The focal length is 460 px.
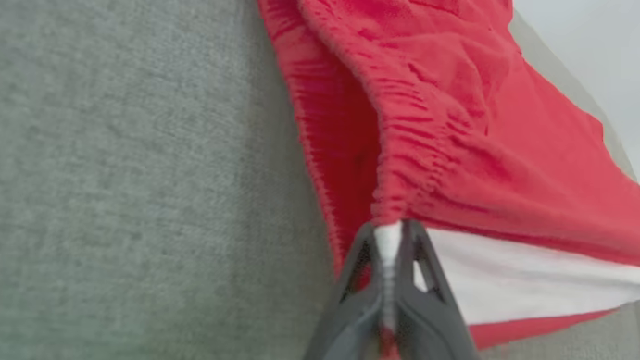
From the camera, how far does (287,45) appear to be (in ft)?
0.527

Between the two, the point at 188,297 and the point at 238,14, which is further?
the point at 238,14

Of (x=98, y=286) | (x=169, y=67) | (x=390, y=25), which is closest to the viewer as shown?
(x=98, y=286)

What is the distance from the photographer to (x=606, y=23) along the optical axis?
693 millimetres

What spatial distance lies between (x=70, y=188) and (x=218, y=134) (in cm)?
4.1

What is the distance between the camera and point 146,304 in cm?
10.3

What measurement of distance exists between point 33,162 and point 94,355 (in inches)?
1.59

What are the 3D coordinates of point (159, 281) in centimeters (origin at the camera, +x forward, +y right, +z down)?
(10.7, -3.6, 2.3)

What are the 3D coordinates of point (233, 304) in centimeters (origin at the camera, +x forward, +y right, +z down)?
(11.8, -2.2, 3.2)

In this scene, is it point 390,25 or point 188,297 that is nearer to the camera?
point 188,297

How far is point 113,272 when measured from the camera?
101mm

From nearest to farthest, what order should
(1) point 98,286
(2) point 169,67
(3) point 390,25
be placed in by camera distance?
1. (1) point 98,286
2. (2) point 169,67
3. (3) point 390,25

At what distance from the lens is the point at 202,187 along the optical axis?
0.122 metres

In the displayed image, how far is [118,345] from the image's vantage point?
9.7 centimetres

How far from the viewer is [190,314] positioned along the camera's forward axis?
10.9 centimetres

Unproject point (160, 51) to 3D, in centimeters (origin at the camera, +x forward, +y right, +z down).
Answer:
(12.5, -4.2, -3.4)

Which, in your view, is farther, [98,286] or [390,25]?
[390,25]

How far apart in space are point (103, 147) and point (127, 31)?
3.3cm

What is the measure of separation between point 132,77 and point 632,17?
822 mm

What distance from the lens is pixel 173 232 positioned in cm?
11.3

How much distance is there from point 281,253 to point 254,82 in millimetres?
54

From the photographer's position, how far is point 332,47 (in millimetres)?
153

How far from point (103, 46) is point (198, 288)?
0.062m
